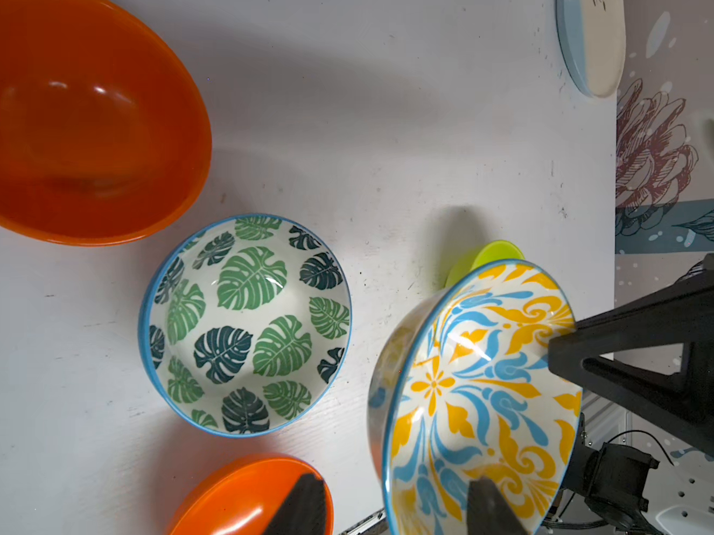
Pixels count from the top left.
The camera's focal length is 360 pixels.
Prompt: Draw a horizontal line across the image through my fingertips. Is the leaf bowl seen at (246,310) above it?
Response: yes

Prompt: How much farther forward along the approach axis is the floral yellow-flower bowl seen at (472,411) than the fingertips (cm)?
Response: 8.0 cm

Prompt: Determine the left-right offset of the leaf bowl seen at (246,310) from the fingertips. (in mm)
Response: left by 106 mm

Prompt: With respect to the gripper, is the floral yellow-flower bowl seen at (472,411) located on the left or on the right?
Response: right

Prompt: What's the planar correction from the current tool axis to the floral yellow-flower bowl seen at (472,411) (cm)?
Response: right by 3.8 cm, down by 5.3 cm

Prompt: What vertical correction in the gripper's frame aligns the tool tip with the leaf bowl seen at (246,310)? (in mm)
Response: down by 39 mm

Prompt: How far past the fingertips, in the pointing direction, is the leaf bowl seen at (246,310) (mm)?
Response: 154 mm

